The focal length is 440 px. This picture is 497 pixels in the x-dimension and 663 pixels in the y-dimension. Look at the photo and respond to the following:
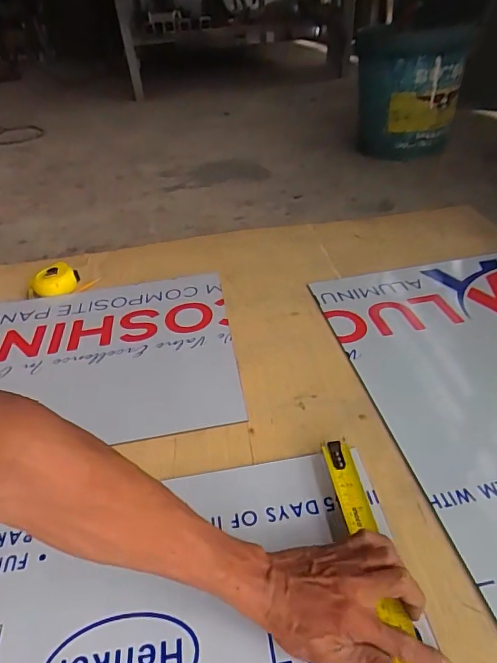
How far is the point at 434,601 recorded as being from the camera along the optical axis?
0.380 meters

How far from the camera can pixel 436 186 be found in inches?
44.81

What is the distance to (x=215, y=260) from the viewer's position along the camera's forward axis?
0.848 metres

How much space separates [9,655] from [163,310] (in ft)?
1.586

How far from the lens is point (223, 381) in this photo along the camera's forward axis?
0.598 meters

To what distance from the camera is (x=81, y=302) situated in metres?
0.773

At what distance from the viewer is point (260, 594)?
0.350 meters

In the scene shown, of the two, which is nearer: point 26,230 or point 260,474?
point 260,474

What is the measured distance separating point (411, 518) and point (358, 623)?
13.3cm

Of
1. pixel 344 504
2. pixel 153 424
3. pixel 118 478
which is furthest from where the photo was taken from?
pixel 153 424

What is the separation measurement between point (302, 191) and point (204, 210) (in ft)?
0.846

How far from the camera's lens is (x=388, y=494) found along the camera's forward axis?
456mm

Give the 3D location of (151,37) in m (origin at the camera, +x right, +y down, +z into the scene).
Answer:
(-0.490, -1.483, 2.175)

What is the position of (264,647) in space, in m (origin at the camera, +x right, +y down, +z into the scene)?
(0.013, 0.253, 0.359)

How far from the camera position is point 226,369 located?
0.613 m

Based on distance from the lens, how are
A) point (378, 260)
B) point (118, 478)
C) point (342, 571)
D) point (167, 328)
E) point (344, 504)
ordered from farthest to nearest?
point (378, 260), point (167, 328), point (344, 504), point (342, 571), point (118, 478)

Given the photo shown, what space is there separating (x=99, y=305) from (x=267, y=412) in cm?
38.0

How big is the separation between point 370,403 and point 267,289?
0.293 metres

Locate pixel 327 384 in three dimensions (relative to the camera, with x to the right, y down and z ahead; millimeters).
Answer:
(103, 69, 581)

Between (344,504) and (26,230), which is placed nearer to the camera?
(344,504)

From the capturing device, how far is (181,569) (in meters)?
0.312

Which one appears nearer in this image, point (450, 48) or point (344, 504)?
point (344, 504)

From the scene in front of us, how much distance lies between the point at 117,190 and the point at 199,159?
288mm
